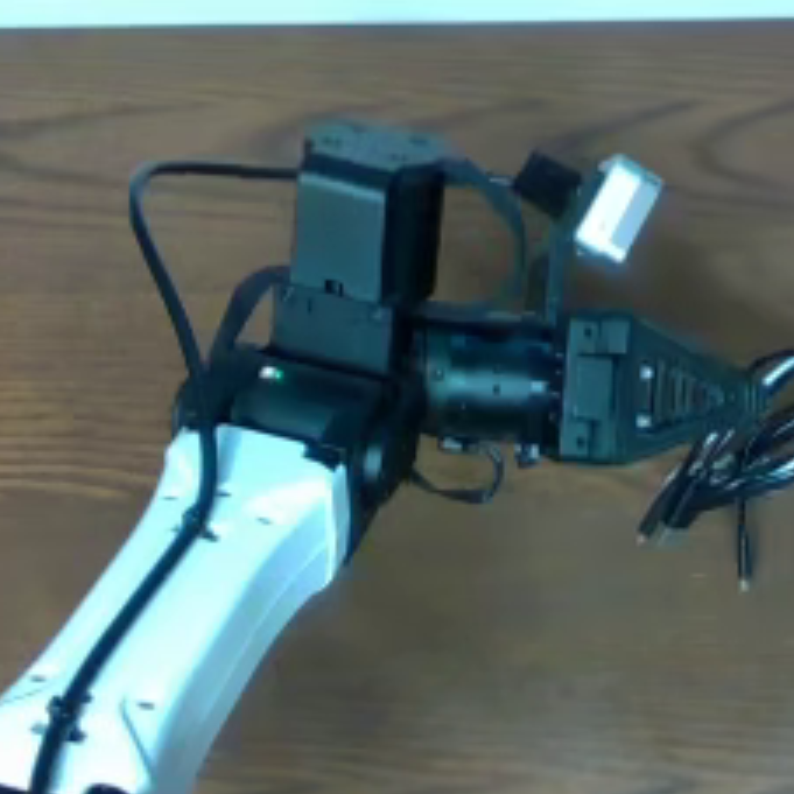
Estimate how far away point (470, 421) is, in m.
0.678
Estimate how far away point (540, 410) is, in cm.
67.7
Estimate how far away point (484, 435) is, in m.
0.687
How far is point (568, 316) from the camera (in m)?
0.654
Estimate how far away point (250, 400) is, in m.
0.593
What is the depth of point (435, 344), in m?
0.666
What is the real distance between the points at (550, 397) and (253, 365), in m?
0.130
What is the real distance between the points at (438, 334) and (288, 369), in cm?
8.2
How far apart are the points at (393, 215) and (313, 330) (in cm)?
5.7
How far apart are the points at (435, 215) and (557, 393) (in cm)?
8.9
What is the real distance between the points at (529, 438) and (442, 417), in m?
0.040
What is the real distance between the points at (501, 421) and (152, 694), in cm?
24.0
